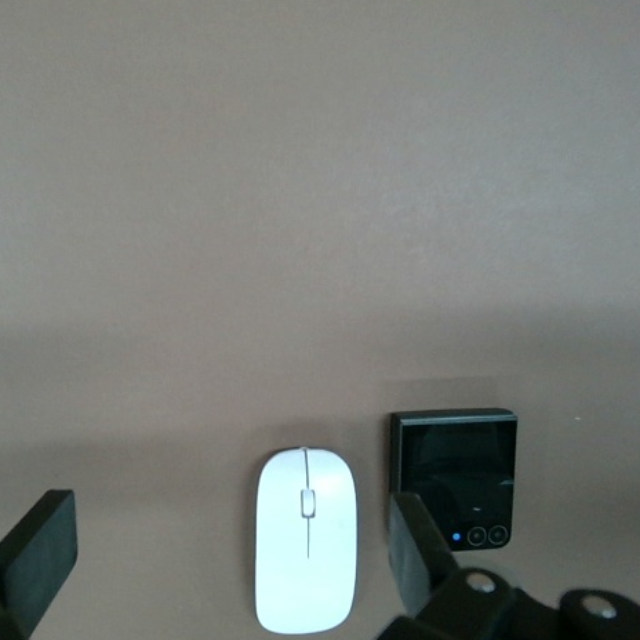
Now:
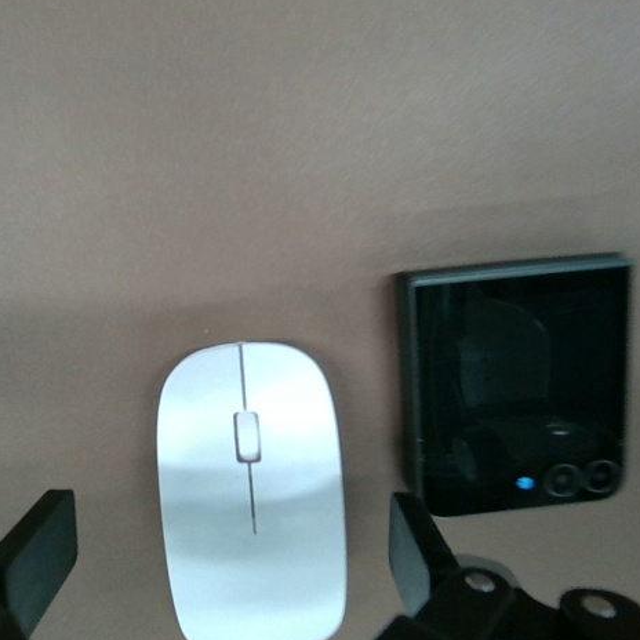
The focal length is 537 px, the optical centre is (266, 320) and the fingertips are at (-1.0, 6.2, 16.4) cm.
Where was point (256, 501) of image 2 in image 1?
[310, 540]
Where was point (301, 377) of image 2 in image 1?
[338, 471]
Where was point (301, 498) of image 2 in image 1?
[334, 540]
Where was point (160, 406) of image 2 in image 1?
[260, 482]
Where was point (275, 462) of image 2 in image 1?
[322, 518]
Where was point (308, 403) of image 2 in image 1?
[341, 486]
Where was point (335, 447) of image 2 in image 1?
[354, 512]
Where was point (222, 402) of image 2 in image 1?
[294, 482]
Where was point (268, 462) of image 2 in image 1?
[318, 518]
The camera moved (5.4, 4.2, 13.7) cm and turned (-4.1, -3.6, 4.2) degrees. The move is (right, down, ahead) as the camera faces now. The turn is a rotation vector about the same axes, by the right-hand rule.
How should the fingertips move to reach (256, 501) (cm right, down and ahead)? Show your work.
Same point in image 1: (310, 540)
Lens distortion: small
Without the rotation = (310, 540) rotated by (4.1, 3.6, -4.2) degrees = (357, 493)
Disparity in x = 357 - 256 = 101 px
Pixels from centre = 357 - 266 = 91 px
Depth = (focal length * move right - pixels from centre * move ahead) / disparity = (537 * 5.4 - 91 * 13.7) / 101 = (2899.8 - 1246.7) / 101 = 1653.1 / 101 = 16.4 cm
Right of the camera = (x - centre x) * depth / focal length = (256 - 266) * 16.4 / 537 = -0.3 cm
Down from the camera = (y - centre y) * depth / focal length = (501 - 320) * 16.4 / 537 = 5.5 cm
From the fingertips = (right, down, depth) - fingertips = (-0.3, 5.5, 16.4) - (-1.0, 6.2, 16.4) = (0.7, -0.7, 0.0) cm
Would the fingertips close on that exact spot? yes
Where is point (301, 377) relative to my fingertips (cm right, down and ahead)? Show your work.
Same point in image 1: (338, 471)
Lens distortion: small
Without the rotation = (338, 471) rotated by (4.1, 3.6, -4.2) degrees = (381, 425)
Disparity in x = 381 - 301 = 80 px
Pixels from centre = 381 - 266 = 115 px
Depth = (focal length * move right - pixels from centre * move ahead) / disparity = (537 * 5.4 - 115 * 13.7) / 80 = (2899.8 - 1575.5) / 80 = 1324.3 / 80 = 16.6 cm
Right of the camera = (x - centre x) * depth / focal length = (301 - 266) * 16.6 / 537 = 1.1 cm
Down from the camera = (y - centre y) * depth / focal length = (377 - 320) * 16.6 / 537 = 1.8 cm
From the fingertips = (right, down, depth) - fingertips = (1.1, 1.8, 16.6) - (-1.0, 6.2, 16.4) = (2.1, -4.4, 0.2) cm
Would the fingertips close on that exact spot? no
